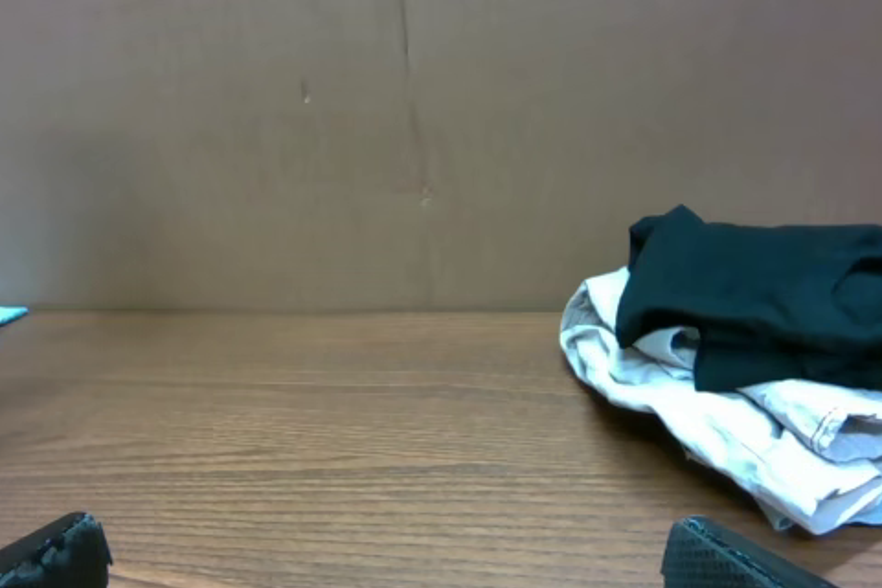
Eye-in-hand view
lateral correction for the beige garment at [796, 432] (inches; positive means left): -8.6
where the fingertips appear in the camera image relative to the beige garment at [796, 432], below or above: below
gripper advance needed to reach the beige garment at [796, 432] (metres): 0.194
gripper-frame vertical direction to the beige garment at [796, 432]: down
